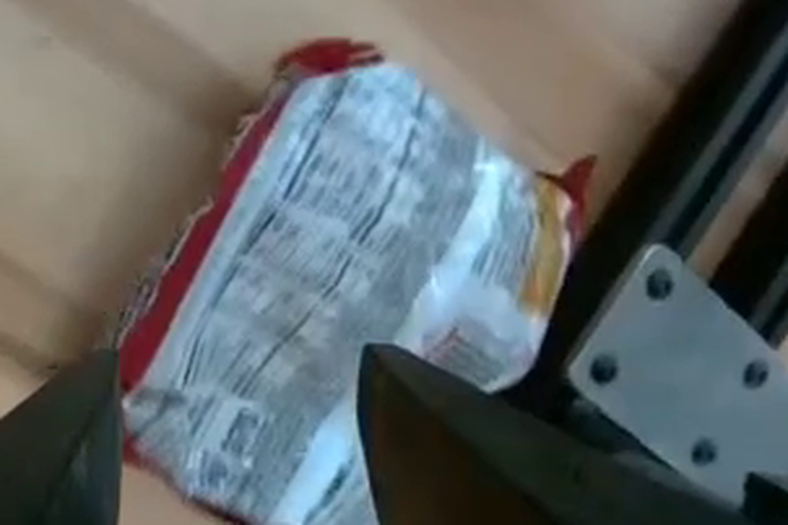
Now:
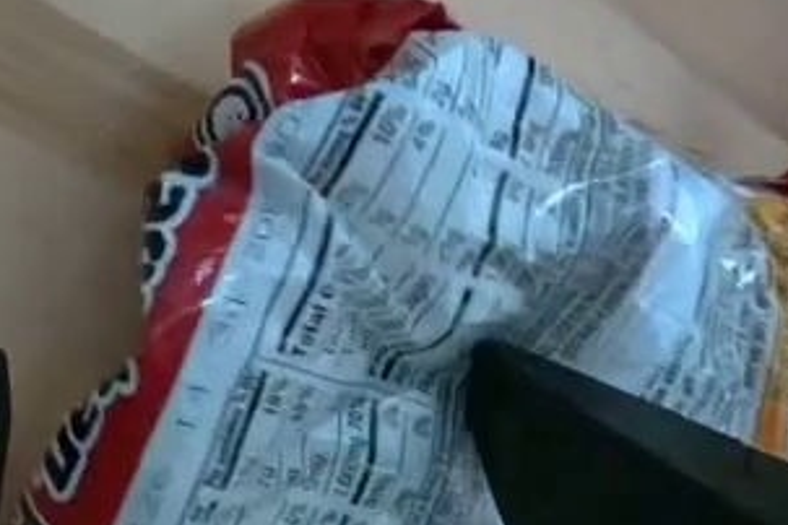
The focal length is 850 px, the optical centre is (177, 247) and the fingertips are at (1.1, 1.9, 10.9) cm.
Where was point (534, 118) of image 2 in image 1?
[426, 108]
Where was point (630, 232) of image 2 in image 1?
[468, 171]
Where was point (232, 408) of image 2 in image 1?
[256, 222]
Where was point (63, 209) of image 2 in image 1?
[172, 136]
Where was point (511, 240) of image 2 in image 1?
[415, 157]
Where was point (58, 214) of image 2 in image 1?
[169, 138]
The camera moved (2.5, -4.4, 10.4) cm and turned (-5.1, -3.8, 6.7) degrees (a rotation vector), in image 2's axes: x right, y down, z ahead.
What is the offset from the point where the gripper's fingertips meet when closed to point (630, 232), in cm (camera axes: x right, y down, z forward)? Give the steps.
In image 1: (468, 171)
Lens distortion: small
Corrected for the turn = (468, 171) rotated by (5.1, 3.8, -6.7) degrees = (521, 53)
Shift in y = 53 - 232 = -179 px
Pixels from centre = 53 - 247 = -194 px
Depth = (focal length · move down - pixels from centre · move ahead) / shift = (850 · (-4.4) - (-194) · 10.4) / (-179) = (-3740 - (-2017.6)) / (-179) = -1722.4 / (-179) = 9.6 cm
Right of the camera = (x - centre x) · depth / focal length = (630 - 177) · 9.6 / 850 = 5.1 cm
Down from the camera = (y - centre y) · depth / focal length = (232 - 247) · 9.6 / 850 = -0.2 cm
Offset = (right, down, depth) - fingertips = (5.1, -0.2, 9.6) - (1.1, 1.9, 10.9) = (4.0, -2.1, -1.3) cm
Between the fingers? no
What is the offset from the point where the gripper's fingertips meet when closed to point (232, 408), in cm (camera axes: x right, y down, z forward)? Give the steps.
In image 1: (256, 222)
Lens distortion: small
Corrected for the turn = (256, 222) rotated by (5.1, 3.8, -6.7) degrees = (306, 133)
Shift in y = 133 - 408 = -275 px
Pixels from centre = 133 - 247 = -114 px
Depth = (focal length · move down - pixels from centre · move ahead) / shift = (850 · (-4.4) - (-114) · 10.4) / (-275) = (-3740 - (-1185.6)) / (-275) = -2554.4 / (-275) = 9.3 cm
Right of the camera = (x - centre x) · depth / focal length = (232 - 177) · 9.3 / 850 = 0.6 cm
Down from the camera = (y - centre y) · depth / focal length = (408 - 247) · 9.3 / 850 = 1.8 cm
Offset = (right, down, depth) - fingertips = (0.6, 1.8, 9.3) - (1.1, 1.9, 10.9) = (-0.5, -0.1, -1.6) cm
Between the fingers? yes
